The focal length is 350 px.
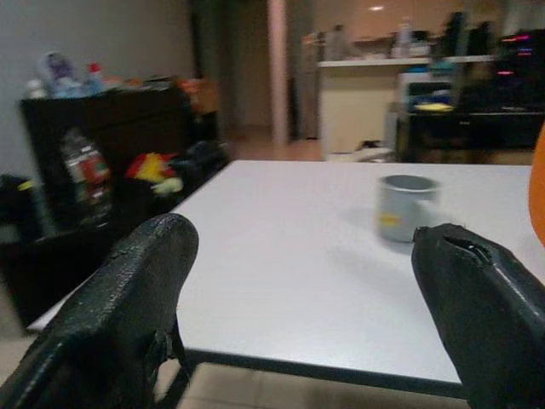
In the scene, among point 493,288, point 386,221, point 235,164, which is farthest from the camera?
point 235,164

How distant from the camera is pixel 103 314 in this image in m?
0.06

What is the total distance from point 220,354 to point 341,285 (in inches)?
6.00

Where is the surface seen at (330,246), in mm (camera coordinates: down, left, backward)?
(54, -72, -468)

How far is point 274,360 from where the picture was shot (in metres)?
0.28

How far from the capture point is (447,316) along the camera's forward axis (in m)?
0.08

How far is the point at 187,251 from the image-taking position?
0.10m

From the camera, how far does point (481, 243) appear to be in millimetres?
77

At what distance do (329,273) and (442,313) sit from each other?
0.33 meters

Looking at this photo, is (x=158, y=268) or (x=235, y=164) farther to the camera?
(x=235, y=164)

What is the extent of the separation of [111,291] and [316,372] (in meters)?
0.25

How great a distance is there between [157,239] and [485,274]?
69 mm

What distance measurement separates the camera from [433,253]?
89mm

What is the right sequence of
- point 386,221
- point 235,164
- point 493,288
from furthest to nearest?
point 235,164, point 386,221, point 493,288

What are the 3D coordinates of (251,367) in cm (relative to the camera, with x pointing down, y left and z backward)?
(13.2, 2.1, -28.7)

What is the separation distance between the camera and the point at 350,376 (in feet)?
0.90

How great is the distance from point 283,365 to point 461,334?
0.23 meters

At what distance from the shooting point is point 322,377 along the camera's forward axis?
10.97 inches

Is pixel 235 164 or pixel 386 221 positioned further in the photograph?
pixel 235 164

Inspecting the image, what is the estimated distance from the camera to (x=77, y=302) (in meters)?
0.06

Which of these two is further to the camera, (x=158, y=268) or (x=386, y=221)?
(x=386, y=221)

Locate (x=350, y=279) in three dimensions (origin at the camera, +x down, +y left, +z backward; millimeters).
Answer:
(82, -83, -394)

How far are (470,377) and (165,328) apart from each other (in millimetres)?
68
